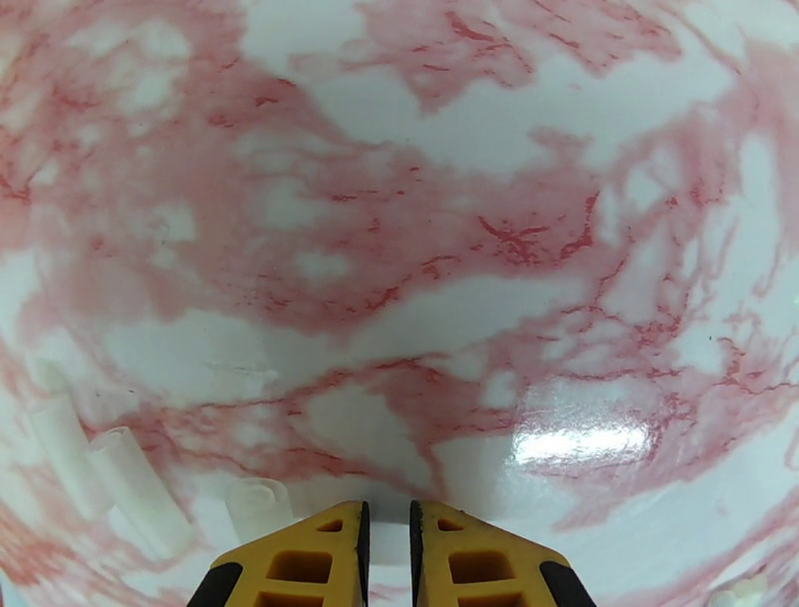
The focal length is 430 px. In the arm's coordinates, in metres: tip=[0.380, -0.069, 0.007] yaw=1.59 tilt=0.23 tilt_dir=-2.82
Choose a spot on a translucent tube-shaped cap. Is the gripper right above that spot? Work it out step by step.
Translucent tube-shaped cap: pixel (118, 458)
Where the gripper would land: (401, 511)
Offset right in the picture: about -0.070 m
Offset up in the picture: about 0.012 m
Picture right, in the arm's axes = (cos(yaw), sin(yaw)) = (cos(1.59), sin(1.59)) = (-0.019, 1.000)
Picture up, in the arm's axes = (-sin(yaw), cos(yaw)) = (-1.000, -0.019)
Move = offset right * picture right + offset up * picture up = -0.070 * (-0.019, 1.000) + 0.012 * (-1.000, -0.019) = (-0.011, -0.070) m
Target = tip + move = (0.380, -0.069) + (-0.011, -0.070) = (0.369, -0.139) m
Distance to move = sqrt((-0.011)^2 + (-0.070)^2) = 0.071 m
Lined up (within 0.02 m)? 0.071 >= 0.02, so no
